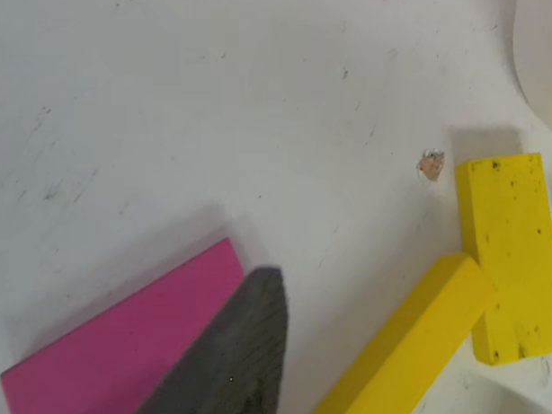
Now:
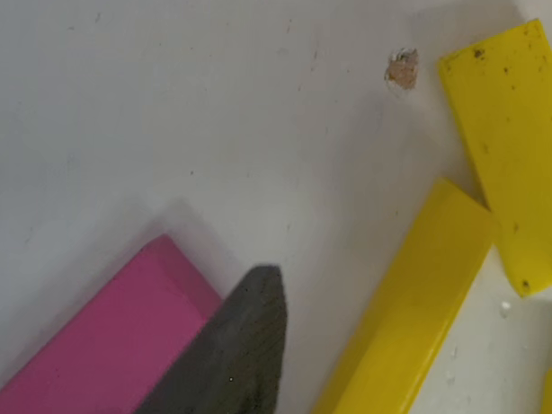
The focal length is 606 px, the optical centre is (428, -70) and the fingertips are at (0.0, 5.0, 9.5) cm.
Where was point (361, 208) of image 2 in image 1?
[379, 261]
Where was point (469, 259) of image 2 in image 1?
[470, 313]
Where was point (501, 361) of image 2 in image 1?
out of view
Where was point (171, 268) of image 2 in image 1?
[226, 267]
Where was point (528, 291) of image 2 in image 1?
[495, 362]
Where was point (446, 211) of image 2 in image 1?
[461, 271]
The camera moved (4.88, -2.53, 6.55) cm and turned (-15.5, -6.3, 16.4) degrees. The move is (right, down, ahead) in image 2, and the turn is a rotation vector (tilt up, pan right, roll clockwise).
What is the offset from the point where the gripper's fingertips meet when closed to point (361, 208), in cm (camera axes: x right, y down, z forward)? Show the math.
In image 1: (379, 261)
Lens distortion: small
With the camera's turn undone = (379, 261) rotated by (15.5, 6.3, -16.4) degrees = (511, 66)
Parallax in x = 511 - 361 = 150 px
Pixels from centre = 511 - 428 = 83 px
Depth = (focal length * move right - pixels from centre * move ahead) / parallax = (606 * 4.88 - 83 * 6.55) / 150 = (2957.28 - 543.65) / 150 = 2413.63 / 150 = 16.1 cm
Right of the camera ~ -1.8 cm
Down from the camera ~ 6.9 cm
From the fingertips = (right, down, depth) - fingertips = (-1.8, 6.9, 16.1) - (0.0, 5.0, 9.5) = (-1.8, 1.9, 6.6) cm
If I closed now, would that point be between the fingertips? no
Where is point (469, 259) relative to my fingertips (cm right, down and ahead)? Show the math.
In image 1: (470, 313)
Lens distortion: small
With the camera's turn undone = (470, 313) rotated by (15.5, 6.3, -16.4) degrees = (604, 87)
Parallax in y = 87 - 259 = -172 px
Pixels from centre = 87 - (-70) = 157 px
Depth = (focal length * move down - pixels from centre * move ahead) / parallax = (606 * (-2.53) - 157 * 6.55) / (-172) = (-1533.18 - 1028.35) / (-172) = -2561.53 / (-172) = 14.9 cm
Right of the camera ~ 1.0 cm
Down from the camera ~ 7.6 cm
From the fingertips = (right, down, depth) - fingertips = (1.0, 7.6, 14.9) - (0.0, 5.0, 9.5) = (1.0, 2.6, 5.4) cm
If I closed now, would that point be between the fingertips? no
